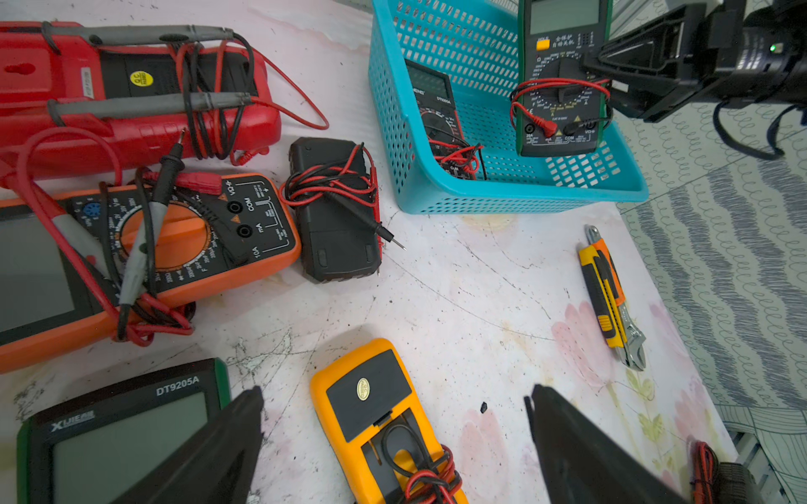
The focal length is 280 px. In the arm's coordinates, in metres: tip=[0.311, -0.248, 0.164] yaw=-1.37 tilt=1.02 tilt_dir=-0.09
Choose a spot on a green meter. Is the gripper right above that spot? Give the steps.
Green meter: pixel (90, 445)
Going straight down, the gripper lands at: (327, 405)
Gap right in the image ≈ -0.117 m
Gap up in the image ≈ -0.017 m
Image right, in the arm's axes = (cos(yaw), sin(yaw)) = (cos(-1.37), sin(-1.37)) = (0.199, -0.980)
Image up, in the arm's axes = (-sin(yaw), cos(yaw)) = (0.980, 0.199)
Move = gap right × image right + gap up × image up = -0.117 × (0.199, -0.980) + (-0.017) × (0.980, 0.199) = (-0.040, 0.111) m
Target = tip + move = (0.311, -0.248) + (-0.040, 0.111) = (0.271, -0.137) m
Distance to move = √((-0.040)² + 0.111²) = 0.118 m
Lined up (within 0.02 m)? 0.118 ≥ 0.02, so no
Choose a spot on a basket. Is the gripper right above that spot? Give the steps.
Basket: pixel (460, 39)
Going straight down, the gripper lands at: (327, 405)
Gap right in the image ≈ 0.122 m
Gap up in the image ≈ 0.403 m
Image right, in the arm's axes = (cos(yaw), sin(yaw)) = (cos(-1.37), sin(-1.37)) = (0.199, -0.980)
Image up, in the arm's axes = (-sin(yaw), cos(yaw)) = (0.980, 0.199)
Move = gap right × image right + gap up × image up = 0.122 × (0.199, -0.980) + 0.403 × (0.980, 0.199) = (0.419, -0.039) m
Target = tip + move = (0.311, -0.248) + (0.419, -0.039) = (0.730, -0.287) m
Distance to move = √(0.419² + (-0.039)²) = 0.421 m
Lined up (within 0.02 m)? 0.421 ≥ 0.02, so no
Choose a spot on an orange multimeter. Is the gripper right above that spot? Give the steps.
Orange multimeter: pixel (376, 427)
Going straight down, the gripper lands at: (327, 405)
Gap right in the image ≈ 0.034 m
Gap up in the image ≈ -0.013 m
Image right, in the arm's axes = (cos(yaw), sin(yaw)) = (cos(-1.37), sin(-1.37)) = (0.199, -0.980)
Image up, in the arm's axes = (-sin(yaw), cos(yaw)) = (0.980, 0.199)
Move = gap right × image right + gap up × image up = 0.034 × (0.199, -0.980) + (-0.013) × (0.980, 0.199) = (-0.006, -0.036) m
Target = tip + move = (0.311, -0.248) + (-0.006, -0.036) = (0.305, -0.284) m
Distance to move = √((-0.006)² + (-0.036)²) = 0.036 m
Lined up (within 0.02 m)? 0.036 ≥ 0.02, so no
